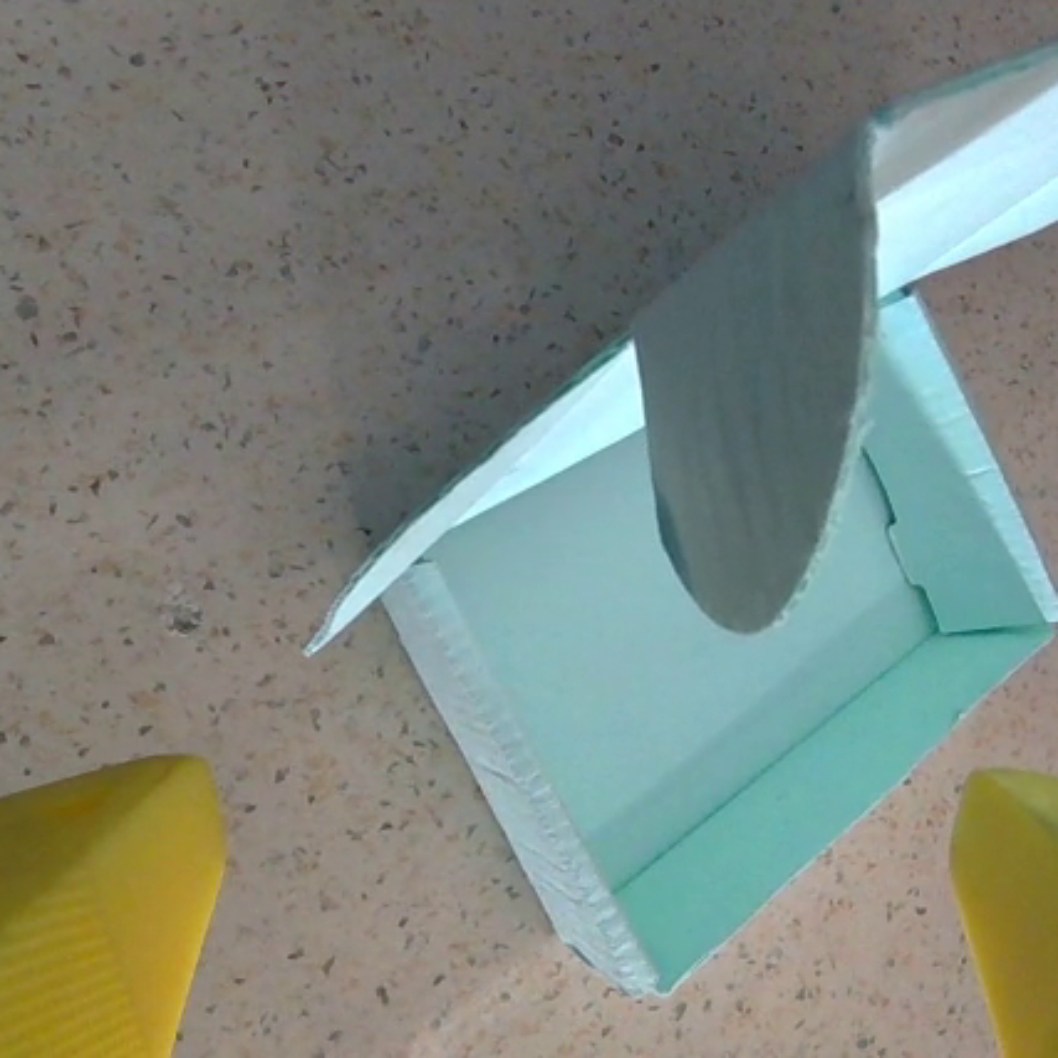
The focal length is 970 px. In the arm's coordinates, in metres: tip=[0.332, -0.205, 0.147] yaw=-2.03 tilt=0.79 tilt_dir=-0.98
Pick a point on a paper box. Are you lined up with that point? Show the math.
Paper box: pixel (699, 687)
Going straight down, the gripper lands at: (315, 720)
Offset right in the image ≈ 0.099 m
Offset up in the image ≈ 0.007 m
Image right, in the arm's axes = (cos(yaw), sin(yaw)) = (cos(-2.03), sin(-2.03)) = (-0.443, -0.896)
Image up, in the arm's axes = (-sin(yaw), cos(yaw)) = (0.896, -0.443)
Move = offset right * image right + offset up * image up = 0.099 * (-0.443, -0.896) + 0.007 * (0.896, -0.443) = (-0.038, -0.092) m
New position = tip + move = (0.332, -0.205) + (-0.038, -0.092) = (0.294, -0.297) m
Length of the move = sqrt((-0.038)^2 + (-0.092)^2) = 0.100 m
Lined up (within 0.02 m)? 0.100 >= 0.02, so no
